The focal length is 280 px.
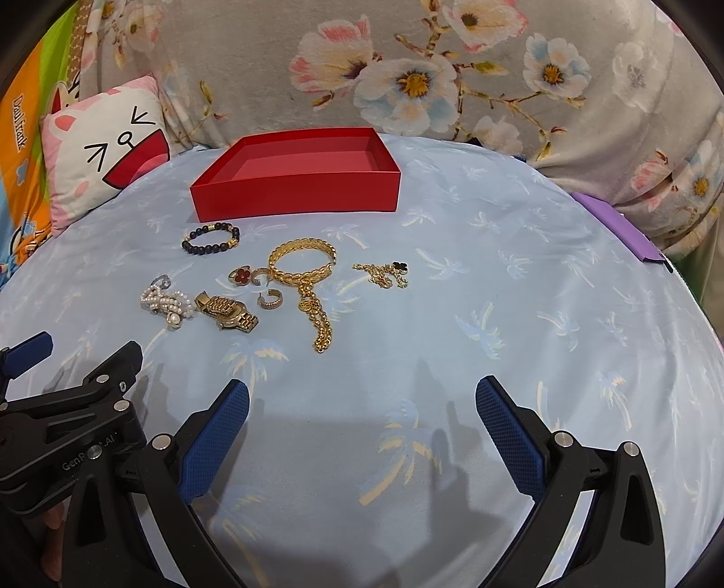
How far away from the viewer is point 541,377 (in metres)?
0.16

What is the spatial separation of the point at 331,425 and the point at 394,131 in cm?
61.2

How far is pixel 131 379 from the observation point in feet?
0.33

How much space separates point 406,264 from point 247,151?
0.41m

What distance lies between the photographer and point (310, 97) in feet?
1.58

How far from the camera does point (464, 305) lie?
0.20 meters

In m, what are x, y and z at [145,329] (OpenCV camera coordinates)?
(-0.167, 0.020, 0.167)

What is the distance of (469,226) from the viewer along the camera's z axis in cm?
30.1

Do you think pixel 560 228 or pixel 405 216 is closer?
pixel 405 216

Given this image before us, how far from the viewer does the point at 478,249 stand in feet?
0.87

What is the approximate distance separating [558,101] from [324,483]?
733 mm

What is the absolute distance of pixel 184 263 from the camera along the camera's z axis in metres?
0.23

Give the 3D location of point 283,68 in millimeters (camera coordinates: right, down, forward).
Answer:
(-169, -498, 419)

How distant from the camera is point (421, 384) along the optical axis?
154 millimetres

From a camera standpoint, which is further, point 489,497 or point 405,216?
point 405,216

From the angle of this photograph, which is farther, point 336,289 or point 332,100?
point 332,100

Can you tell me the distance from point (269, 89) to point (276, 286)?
1.778ft

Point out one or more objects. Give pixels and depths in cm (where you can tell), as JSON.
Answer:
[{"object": "gold watch", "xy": [226, 309], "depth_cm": 17.8}, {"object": "pearl bracelet", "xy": [164, 302]}, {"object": "empty red box", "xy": [293, 191], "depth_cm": 27.9}, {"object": "dark bead bracelet", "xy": [211, 239]}, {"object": "gold chain bracelet", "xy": [301, 264]}, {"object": "floral grey cloth", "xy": [452, 77], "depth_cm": 41.0}]
